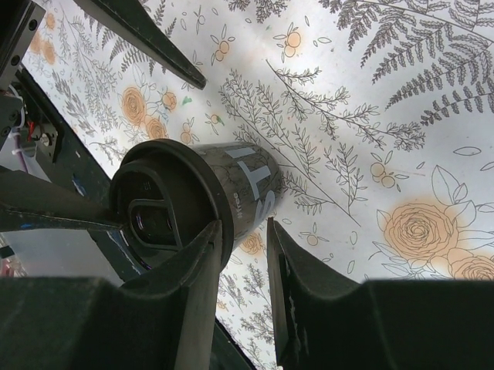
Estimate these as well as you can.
Determine if the end effector, advanced 5 inches along its pointing direction, would still be short of the cloth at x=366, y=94. (yes/no) no
Is the gripper more to the left than the cloth is? (yes/no) yes
